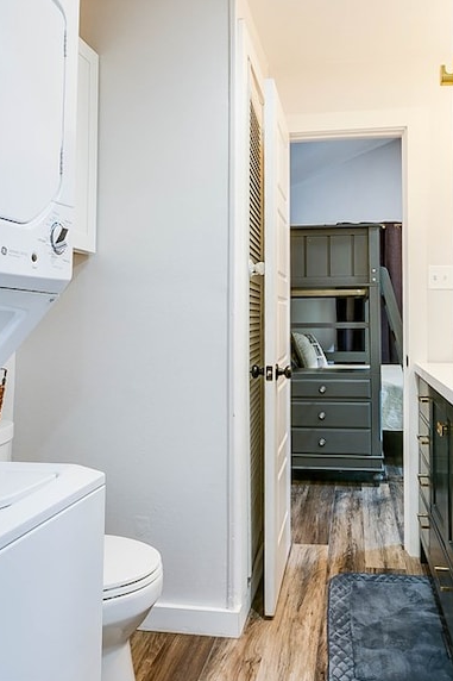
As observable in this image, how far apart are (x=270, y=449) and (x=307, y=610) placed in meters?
0.63

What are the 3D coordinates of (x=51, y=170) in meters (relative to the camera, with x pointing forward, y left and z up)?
(1.14, 0.34, 0.33)

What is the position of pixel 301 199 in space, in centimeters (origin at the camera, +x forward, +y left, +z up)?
(566, -77, 143)

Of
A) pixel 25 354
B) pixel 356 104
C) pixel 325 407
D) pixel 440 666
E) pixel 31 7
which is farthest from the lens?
pixel 325 407

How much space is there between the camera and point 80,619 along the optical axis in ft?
3.42

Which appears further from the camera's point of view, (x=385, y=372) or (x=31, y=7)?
(x=385, y=372)

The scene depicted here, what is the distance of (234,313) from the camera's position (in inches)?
79.6

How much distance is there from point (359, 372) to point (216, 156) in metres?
2.33

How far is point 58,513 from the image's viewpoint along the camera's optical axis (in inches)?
38.7

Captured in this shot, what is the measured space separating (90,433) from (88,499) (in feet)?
3.64

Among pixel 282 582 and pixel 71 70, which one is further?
pixel 282 582

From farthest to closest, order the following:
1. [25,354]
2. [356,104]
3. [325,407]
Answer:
[325,407] > [356,104] > [25,354]

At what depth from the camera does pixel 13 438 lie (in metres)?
2.23

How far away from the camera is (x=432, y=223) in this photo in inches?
103

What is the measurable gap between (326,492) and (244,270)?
2.15m

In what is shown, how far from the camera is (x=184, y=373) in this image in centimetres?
206

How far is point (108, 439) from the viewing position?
2147 millimetres

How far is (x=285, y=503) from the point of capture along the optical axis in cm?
261

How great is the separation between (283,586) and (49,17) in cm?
216

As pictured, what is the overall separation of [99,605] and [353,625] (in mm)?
1270

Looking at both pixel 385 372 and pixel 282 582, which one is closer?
pixel 282 582

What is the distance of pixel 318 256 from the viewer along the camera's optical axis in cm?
412

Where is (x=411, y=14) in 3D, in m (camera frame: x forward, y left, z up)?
(2.21, -0.76, 1.34)
